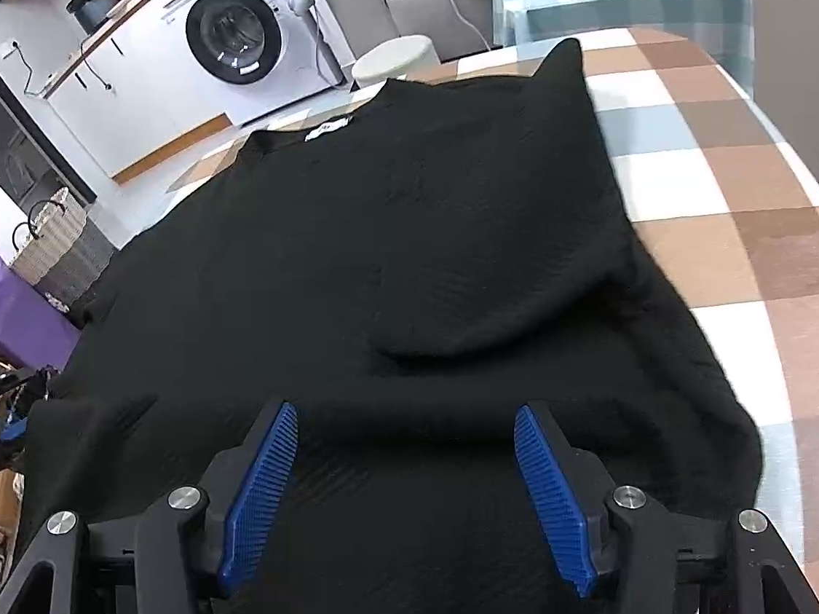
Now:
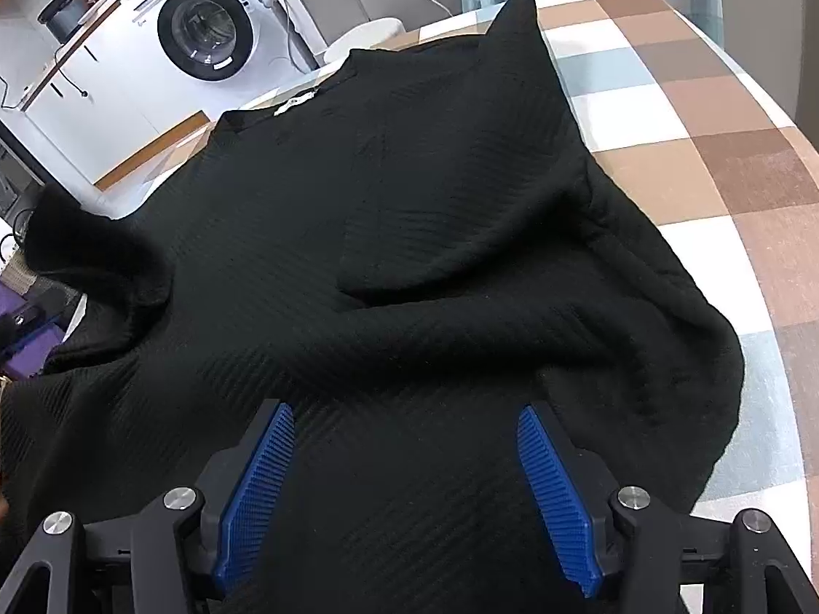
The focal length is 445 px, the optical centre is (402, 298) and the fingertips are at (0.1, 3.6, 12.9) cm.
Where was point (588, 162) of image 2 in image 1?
[632, 238]
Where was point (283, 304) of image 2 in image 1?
[311, 353]
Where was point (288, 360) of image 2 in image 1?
[316, 422]
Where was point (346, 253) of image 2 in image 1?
[379, 309]
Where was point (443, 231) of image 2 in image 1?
[479, 297]
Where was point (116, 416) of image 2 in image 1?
[134, 445]
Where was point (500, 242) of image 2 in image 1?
[538, 318]
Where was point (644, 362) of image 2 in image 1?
[671, 454]
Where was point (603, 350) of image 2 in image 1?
[633, 440]
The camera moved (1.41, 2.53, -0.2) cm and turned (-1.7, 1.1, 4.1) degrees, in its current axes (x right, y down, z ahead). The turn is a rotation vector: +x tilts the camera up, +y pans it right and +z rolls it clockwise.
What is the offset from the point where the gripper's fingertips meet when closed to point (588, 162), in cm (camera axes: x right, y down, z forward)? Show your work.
Match in image 1: (632, 238)
Lens distortion: too large to triangulate
Depth by eye ~ 21.1 cm
Right of the camera ~ 9.8 cm
Down from the camera ~ -7.2 cm
Offset = (right, down, depth) - fingertips = (9.8, -7.2, 21.1) - (0.1, 3.6, 12.9) = (9.7, -10.8, 8.2) cm
Between the fingers? no
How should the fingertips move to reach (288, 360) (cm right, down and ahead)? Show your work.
Match in image 1: (316, 422)
Lens distortion: small
Without the rotation = (316, 422) rotated by (1.7, -1.1, -4.1) degrees = (316, 414)
Disparity in y = 414 - 360 = 54 px
Pixels from centre = 414 - 298 = 116 px
Depth = (focal length * move down - pixels from centre * move ahead) / disparity = (445 * 2.53 - 116 * (-0.2)) / 54 = (1125.85 - (-23.2)) / 54 = 1149.05 / 54 = 21.3 cm
Right of the camera ~ -5.6 cm
Down from the camera ~ 3.1 cm
Offset = (right, down, depth) - fingertips = (-5.6, 3.1, 21.3) - (0.1, 3.6, 12.9) = (-5.7, -0.5, 8.4) cm
Between the fingers? no
